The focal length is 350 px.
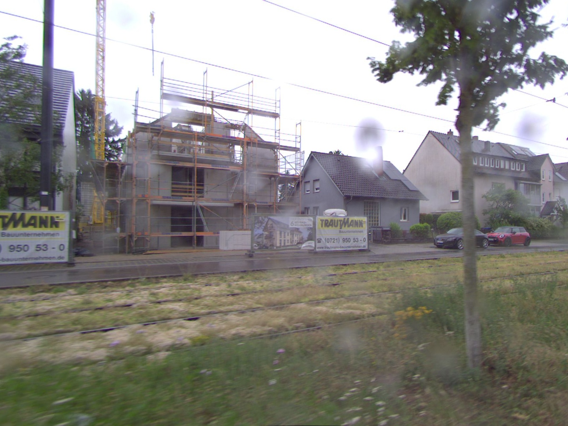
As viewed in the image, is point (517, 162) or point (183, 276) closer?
point (183, 276)

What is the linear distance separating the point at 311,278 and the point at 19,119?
1553cm

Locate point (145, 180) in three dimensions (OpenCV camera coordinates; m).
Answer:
(-7.87, -1.74, 20.50)

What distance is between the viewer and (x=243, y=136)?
75.1 ft

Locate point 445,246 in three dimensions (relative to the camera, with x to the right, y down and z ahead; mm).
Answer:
(10050, 2017, 21115)

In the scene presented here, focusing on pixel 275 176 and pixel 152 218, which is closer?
pixel 152 218

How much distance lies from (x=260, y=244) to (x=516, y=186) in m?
36.3

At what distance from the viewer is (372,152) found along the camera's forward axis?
111ft

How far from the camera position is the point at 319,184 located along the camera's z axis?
3230 cm

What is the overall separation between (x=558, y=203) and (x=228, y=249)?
1852 inches

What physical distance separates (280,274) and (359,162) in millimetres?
25898

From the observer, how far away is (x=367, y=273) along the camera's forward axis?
10.4m

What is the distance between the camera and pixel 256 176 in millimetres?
26099

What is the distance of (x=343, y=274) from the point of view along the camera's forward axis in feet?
33.7

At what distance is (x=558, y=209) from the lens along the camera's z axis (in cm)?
4109

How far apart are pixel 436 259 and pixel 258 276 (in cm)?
785

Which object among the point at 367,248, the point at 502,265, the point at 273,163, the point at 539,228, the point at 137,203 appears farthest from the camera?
the point at 539,228

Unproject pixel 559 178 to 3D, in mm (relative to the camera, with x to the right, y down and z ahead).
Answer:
(36008, -4415, 43329)

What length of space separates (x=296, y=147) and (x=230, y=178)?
17.7 ft

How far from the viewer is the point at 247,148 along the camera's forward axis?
25879 mm

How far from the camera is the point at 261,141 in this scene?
24.5m

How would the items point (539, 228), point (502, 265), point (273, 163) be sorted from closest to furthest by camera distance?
point (502, 265) → point (273, 163) → point (539, 228)

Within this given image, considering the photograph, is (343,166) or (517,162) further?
(517,162)
